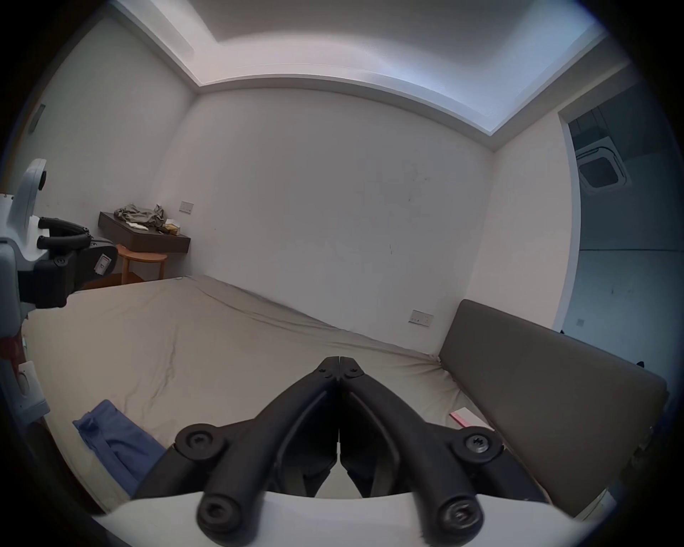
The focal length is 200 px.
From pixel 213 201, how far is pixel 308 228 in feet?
2.94

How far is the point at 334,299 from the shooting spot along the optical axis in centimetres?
143.0

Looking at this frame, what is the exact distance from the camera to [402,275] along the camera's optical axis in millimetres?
1399

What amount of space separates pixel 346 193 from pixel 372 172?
0.26m

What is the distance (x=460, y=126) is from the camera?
3.965 ft

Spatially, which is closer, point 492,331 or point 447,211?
point 492,331

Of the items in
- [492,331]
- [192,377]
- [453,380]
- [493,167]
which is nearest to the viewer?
[192,377]

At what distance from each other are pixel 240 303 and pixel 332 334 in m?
0.63

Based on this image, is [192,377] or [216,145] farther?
[216,145]

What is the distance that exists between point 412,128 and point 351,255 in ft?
3.89

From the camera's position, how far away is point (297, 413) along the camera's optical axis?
0.06 metres

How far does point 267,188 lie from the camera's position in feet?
4.59

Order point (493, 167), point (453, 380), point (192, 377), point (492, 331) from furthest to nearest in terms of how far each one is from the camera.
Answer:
point (493, 167)
point (453, 380)
point (492, 331)
point (192, 377)

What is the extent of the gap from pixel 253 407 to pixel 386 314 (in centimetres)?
111.3

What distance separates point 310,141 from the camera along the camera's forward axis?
1.36m

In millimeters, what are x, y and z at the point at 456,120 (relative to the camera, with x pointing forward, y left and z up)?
(1163, -932, 1254)

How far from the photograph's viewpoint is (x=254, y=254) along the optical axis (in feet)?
4.71

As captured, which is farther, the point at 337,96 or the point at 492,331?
the point at 337,96

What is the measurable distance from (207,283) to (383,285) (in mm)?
1288

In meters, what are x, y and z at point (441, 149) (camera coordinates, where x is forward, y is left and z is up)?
(1.312, -0.804, 1.014)

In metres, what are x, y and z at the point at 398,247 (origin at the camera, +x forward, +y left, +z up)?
(1.387, -0.398, 0.185)

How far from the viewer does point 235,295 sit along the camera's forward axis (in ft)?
4.24

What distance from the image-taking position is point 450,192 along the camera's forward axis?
4.390ft
